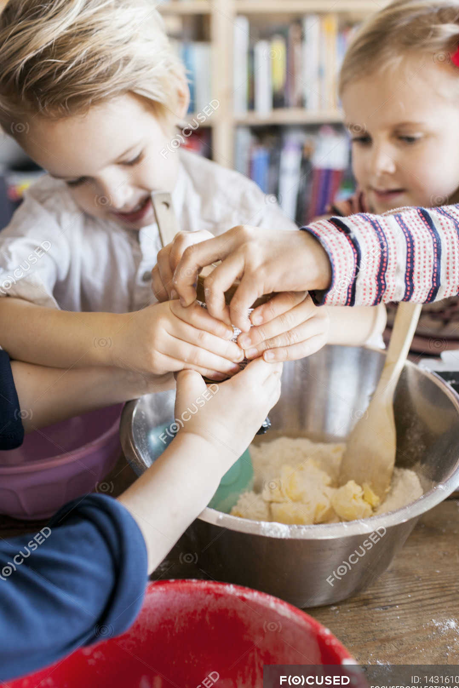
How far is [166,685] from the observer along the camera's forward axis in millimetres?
455

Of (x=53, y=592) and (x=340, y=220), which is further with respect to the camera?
(x=340, y=220)

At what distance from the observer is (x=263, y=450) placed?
2.35 ft

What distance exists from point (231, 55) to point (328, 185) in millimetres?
617

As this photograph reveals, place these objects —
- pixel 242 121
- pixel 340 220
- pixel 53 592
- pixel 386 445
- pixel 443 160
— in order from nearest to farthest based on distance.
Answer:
1. pixel 53 592
2. pixel 340 220
3. pixel 386 445
4. pixel 443 160
5. pixel 242 121

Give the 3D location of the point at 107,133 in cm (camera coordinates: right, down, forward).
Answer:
(-16, -27, 68)

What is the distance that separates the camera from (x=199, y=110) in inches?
81.4

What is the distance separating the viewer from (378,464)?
0.64m

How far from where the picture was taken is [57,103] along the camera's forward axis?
650mm

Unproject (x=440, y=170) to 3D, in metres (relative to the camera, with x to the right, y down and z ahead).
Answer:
(0.32, -0.26, 0.79)

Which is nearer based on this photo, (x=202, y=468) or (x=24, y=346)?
(x=202, y=468)

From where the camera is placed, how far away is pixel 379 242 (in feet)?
1.67

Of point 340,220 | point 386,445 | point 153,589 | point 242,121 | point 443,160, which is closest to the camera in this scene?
point 153,589

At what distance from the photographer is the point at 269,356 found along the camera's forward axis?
1.80 feet

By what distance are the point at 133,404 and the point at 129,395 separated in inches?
2.4

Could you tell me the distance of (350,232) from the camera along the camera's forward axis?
51cm

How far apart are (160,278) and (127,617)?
0.37 meters

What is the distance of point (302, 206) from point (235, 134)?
0.41 m

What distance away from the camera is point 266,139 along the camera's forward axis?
2.19m

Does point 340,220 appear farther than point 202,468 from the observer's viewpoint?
Yes

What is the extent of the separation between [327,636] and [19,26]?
72 centimetres

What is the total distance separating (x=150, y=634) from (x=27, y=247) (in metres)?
0.61

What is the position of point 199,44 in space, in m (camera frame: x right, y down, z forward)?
(-0.11, -1.10, 1.94)
